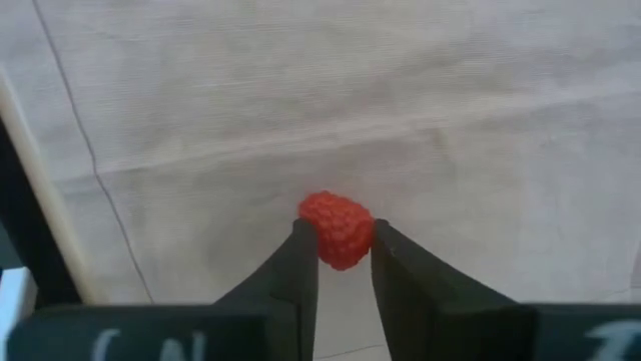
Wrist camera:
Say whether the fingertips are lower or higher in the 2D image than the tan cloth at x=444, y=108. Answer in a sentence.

The fingertips are lower in the 2D image.

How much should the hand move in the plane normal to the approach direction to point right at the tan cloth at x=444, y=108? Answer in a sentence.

To center the tan cloth at x=444, y=108 on the tool axis, the gripper moves 3.2 centimeters right and 3.9 centimeters up.

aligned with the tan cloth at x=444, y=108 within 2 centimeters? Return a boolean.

false

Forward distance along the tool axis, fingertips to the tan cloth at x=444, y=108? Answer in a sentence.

The forward offset of the tan cloth at x=444, y=108 from the gripper's fingertips along the gripper's axis is 1.8 centimeters.

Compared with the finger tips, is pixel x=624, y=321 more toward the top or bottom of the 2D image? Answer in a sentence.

Pixel x=624, y=321 is nearer the bottom of the 2D image than the finger tips.

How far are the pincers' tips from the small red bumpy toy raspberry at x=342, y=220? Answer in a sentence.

From the end effector fingertips to the small red bumpy toy raspberry at x=342, y=220 it is 1.7 centimeters.

